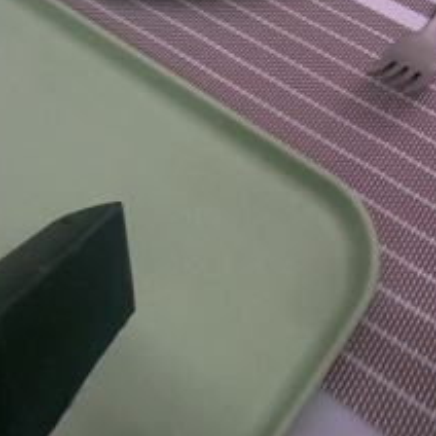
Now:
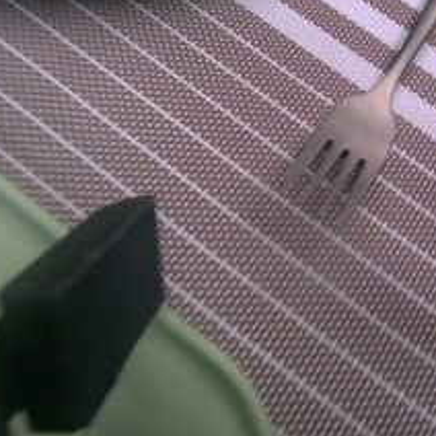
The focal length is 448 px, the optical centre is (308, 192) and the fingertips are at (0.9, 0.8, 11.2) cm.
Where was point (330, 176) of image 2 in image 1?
[395, 85]
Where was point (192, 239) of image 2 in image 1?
[295, 123]
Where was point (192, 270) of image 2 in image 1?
[297, 140]
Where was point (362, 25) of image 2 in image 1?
out of view
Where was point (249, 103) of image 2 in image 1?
[334, 44]
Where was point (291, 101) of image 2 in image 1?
[363, 41]
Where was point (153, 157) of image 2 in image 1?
[266, 76]
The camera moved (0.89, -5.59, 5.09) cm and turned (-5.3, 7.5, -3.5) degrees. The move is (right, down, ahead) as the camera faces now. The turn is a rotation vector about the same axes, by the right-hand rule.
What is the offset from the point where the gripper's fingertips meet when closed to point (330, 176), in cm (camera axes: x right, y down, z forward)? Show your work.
In image 1: (395, 85)
Lens distortion: small
Without the rotation = (395, 85) rotated by (5.3, -7.5, 3.5) degrees = (344, 46)
Parallax in y = 46 - 176 = -130 px
Pixels from centre = 46 - 192 = -146 px
Depth = (focal length * move down - pixels from centre * move ahead) / parallax = (448 * (-5.59) - (-146) * 5.09) / (-130) = (-2504.32 - (-743.14)) / (-130) = -1761.18 / (-130) = 13.5 cm
Right of the camera = (x - centre x) * depth / focal length = (330 - 308) * 13.5 / 448 = 0.7 cm
Down from the camera = (y - centre y) * depth / focal length = (176 - 192) * 13.5 / 448 = -0.5 cm
From the fingertips = (right, down, depth) - fingertips = (0.7, -0.5, 13.5) - (0.9, 0.8, 11.2) = (-0.2, -1.3, 2.3) cm
If I closed now, would that point be between the fingertips? no
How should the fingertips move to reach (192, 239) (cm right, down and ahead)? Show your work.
In image 1: (295, 123)
Lens distortion: small
Without the rotation = (295, 123) rotated by (5.3, -7.5, 3.5) degrees = (241, 76)
Parallax in y = 76 - 239 = -163 px
Pixels from centre = 76 - 192 = -116 px
Depth = (focal length * move down - pixels from centre * move ahead) / parallax = (448 * (-5.59) - (-116) * 5.09) / (-163) = (-2504.32 - (-590.44)) / (-163) = -1913.88 / (-163) = 11.7 cm
Right of the camera = (x - centre x) * depth / focal length = (192 - 308) * 11.7 / 448 = -3.0 cm
Down from the camera = (y - centre y) * depth / focal length = (239 - 192) * 11.7 / 448 = 1.2 cm
From the fingertips = (right, down, depth) - fingertips = (-3.0, 1.2, 11.7) - (0.9, 0.8, 11.2) = (-3.9, 0.4, 0.5) cm
If I closed now, would that point be between the fingertips? maybe
